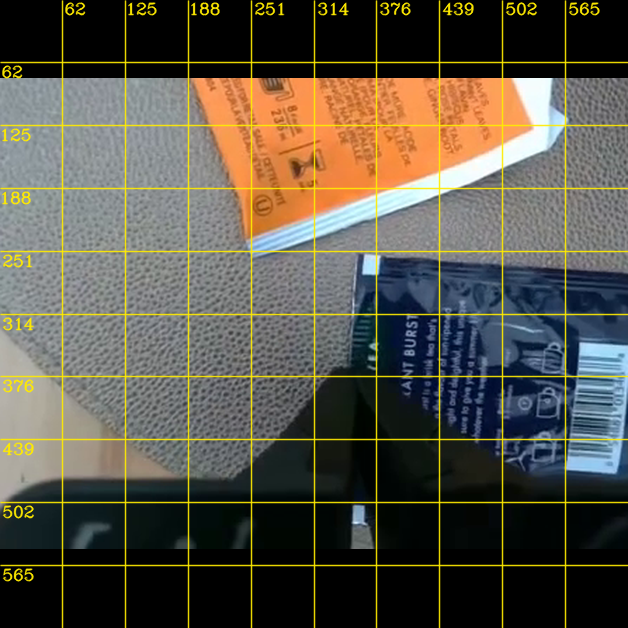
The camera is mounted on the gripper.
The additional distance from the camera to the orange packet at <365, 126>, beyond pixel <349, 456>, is 37 millimetres.
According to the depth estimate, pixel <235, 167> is 101 millimetres from the camera.
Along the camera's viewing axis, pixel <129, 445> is 104 millimetres out.
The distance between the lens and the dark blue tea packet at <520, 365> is 107 millimetres.
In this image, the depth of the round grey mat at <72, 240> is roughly 101 millimetres.
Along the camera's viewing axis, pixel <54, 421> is 102 millimetres out.
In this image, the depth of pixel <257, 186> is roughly 102 millimetres.
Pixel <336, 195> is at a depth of 104 millimetres.
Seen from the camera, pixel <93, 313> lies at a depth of 102 millimetres.
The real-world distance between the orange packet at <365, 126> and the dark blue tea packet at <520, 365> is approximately 66 millimetres.
